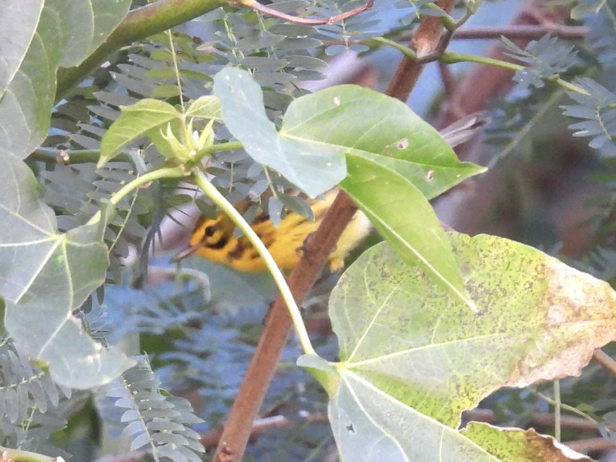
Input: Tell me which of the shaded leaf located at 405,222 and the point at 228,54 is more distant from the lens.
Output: the point at 228,54
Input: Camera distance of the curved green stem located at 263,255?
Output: 0.344 m
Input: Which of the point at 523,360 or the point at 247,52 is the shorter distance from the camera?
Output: the point at 523,360
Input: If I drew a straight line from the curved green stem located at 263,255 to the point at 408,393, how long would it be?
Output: 0.077 m
